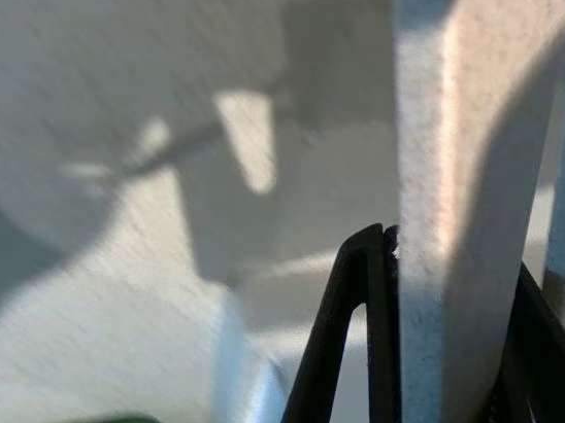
**Question:** depth from camera for point (281,70)
**Answer:** 31.5 centimeters

**Question:** Estimate the distance between the camera and point (120,389).
**Answer:** 41.8 centimeters

**Question:** Guess how far point (43,15) is from the lens.
**Answer:** 26.8 centimeters

**Question:** Compute the depth of point (207,57) in camera coordinates.
**Answer:** 29.9 centimeters

